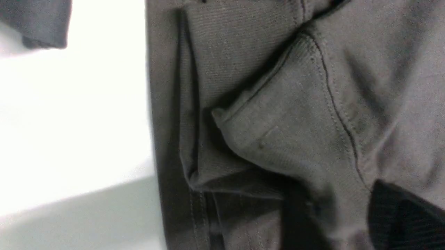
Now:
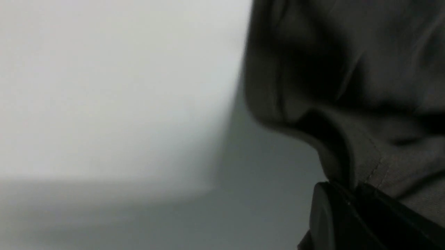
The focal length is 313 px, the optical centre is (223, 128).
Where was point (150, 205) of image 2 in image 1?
out of view
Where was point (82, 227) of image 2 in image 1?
out of view
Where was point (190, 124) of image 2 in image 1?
out of view
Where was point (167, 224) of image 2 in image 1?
out of view
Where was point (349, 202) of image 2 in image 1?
on the gripper
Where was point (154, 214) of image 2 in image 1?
out of view
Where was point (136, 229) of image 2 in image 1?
out of view
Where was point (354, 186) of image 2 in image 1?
on the gripper
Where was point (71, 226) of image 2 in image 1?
out of view
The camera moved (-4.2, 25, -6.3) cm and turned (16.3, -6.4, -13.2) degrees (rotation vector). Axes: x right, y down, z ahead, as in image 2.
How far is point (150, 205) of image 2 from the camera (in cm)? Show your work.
In image 1: out of view, so can't triangulate
Depth by eye ≈ 21.6 cm
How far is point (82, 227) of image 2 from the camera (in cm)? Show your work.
In image 1: out of view, so can't triangulate
Depth by eye ≈ 20.7 cm
